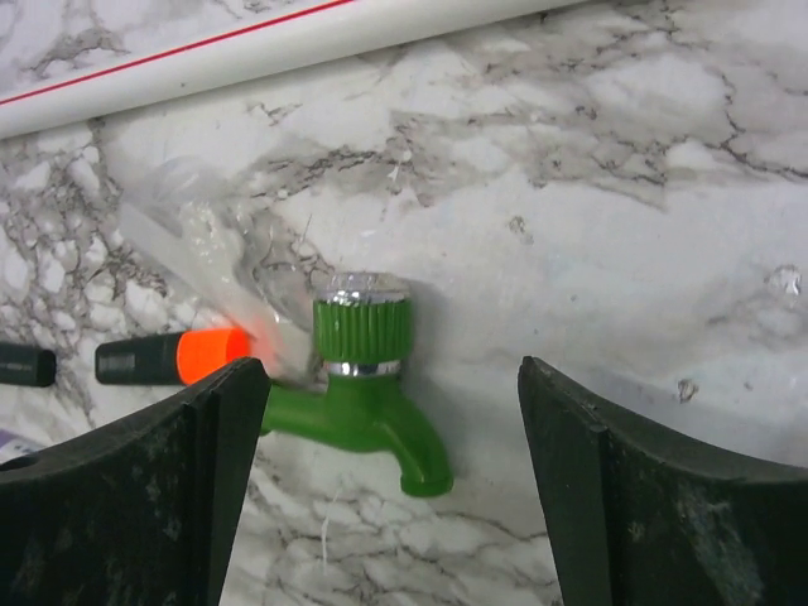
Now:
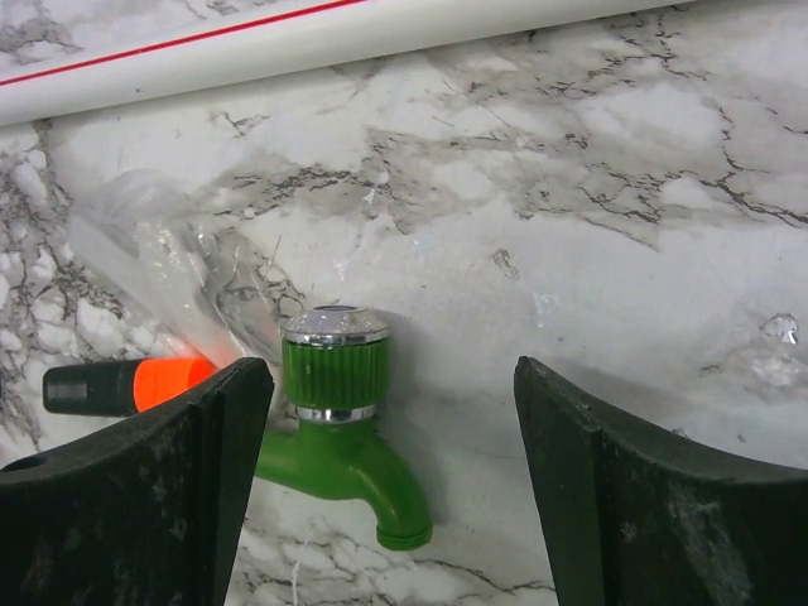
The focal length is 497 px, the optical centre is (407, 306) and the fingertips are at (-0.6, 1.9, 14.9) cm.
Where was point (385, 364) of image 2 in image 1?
[408, 323]
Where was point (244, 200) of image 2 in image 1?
[278, 182]
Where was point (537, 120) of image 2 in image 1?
[549, 95]
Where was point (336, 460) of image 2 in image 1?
[363, 414]
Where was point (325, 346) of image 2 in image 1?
[352, 303]
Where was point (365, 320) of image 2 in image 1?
[389, 281]
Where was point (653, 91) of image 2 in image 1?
[658, 63]
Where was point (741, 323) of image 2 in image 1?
[746, 277]
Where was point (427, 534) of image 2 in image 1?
[448, 485]
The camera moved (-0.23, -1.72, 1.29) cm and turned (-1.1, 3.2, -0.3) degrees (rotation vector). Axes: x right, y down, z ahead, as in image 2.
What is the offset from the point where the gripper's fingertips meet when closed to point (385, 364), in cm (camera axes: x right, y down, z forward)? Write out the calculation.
Same point in image 1: (408, 323)
Lens distortion: small
Corrected for the turn = (408, 323) rotated by (1.1, -3.2, 0.3) degrees = (380, 313)
Parallax in y = 313 - 364 = -51 px
Pixels from centre = 313 - 306 = 7 px
Depth = (focal length · move down - pixels from centre · move ahead) / parallax = (497 · (-1.72) - 7 · 1.29) / (-51) = (-854.84 - 9.03) / (-51) = -863.87 / (-51) = 16.9 cm
Right of the camera = (x - centre x) · depth / focal length = (385 - 407) · 16.9 / 497 = -0.7 cm
Down from the camera = (y - centre y) · depth / focal length = (364 - 306) · 16.9 / 497 = 2.0 cm
From the fingertips = (right, down, depth) - fingertips = (-0.7, 2.0, 16.9) - (-0.6, 1.9, 14.9) = (-0.1, 0.1, 2.0) cm
Between the fingers? maybe
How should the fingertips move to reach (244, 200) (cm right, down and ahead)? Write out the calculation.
Same point in image 1: (278, 182)
Lens distortion: small
Corrected for the turn = (278, 182) rotated by (1.1, -3.2, 0.3) degrees = (248, 169)
Parallax in y = 169 - 200 = -31 px
Pixels from centre = 169 - 306 = -137 px
Depth = (focal length · move down - pixels from centre · move ahead) / parallax = (497 · (-1.72) - (-137) · 1.29) / (-31) = (-854.84 - (-176.73)) / (-31) = -678.11 / (-31) = 21.9 cm
Right of the camera = (x - centre x) · depth / focal length = (244 - 407) · 21.9 / 497 = -7.2 cm
Down from the camera = (y - centre y) · depth / focal length = (200 - 306) · 21.9 / 497 = -4.7 cm
From the fingertips = (right, down, depth) - fingertips = (-7.2, -4.7, 21.9) - (-0.6, 1.9, 14.9) = (-6.6, -6.6, 7.0) cm
Between the fingers? no
